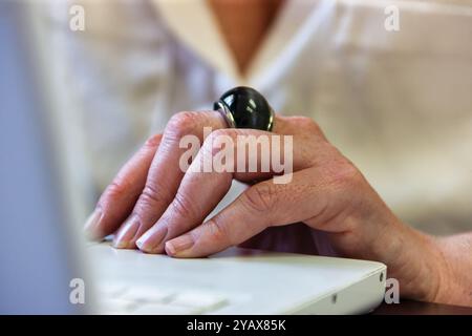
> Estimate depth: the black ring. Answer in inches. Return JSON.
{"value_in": 16.9}
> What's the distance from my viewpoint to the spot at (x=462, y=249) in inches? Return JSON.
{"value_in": 18.4}
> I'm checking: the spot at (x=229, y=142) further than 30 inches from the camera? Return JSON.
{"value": false}
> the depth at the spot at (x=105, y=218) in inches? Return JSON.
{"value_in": 16.8}
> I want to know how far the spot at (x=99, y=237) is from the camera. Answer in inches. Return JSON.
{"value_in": 16.6}
